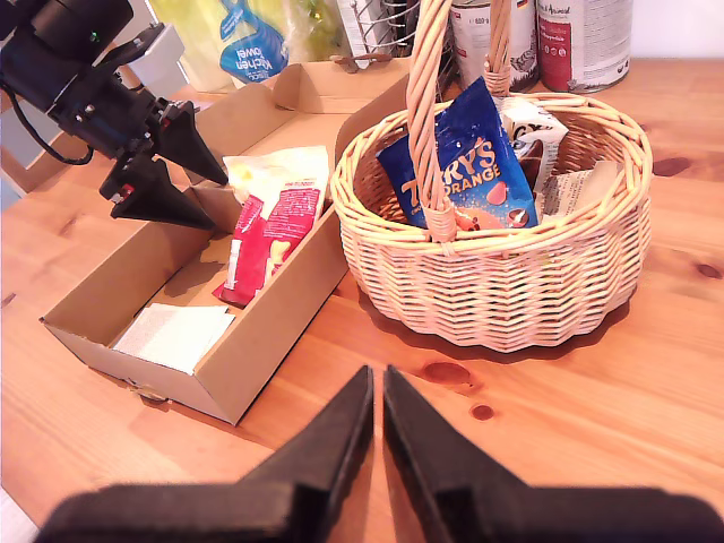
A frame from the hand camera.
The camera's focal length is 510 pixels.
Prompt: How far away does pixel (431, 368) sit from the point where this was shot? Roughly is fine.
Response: 38 centimeters.

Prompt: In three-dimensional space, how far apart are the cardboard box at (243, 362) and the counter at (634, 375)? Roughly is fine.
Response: 27 centimeters.

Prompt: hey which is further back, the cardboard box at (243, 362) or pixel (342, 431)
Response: The cardboard box at (243, 362).

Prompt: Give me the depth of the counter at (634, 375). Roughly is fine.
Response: 33 centimeters.

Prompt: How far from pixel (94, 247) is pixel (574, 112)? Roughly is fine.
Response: 57 centimeters.

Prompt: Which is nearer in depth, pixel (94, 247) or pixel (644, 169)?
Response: Pixel (644, 169).

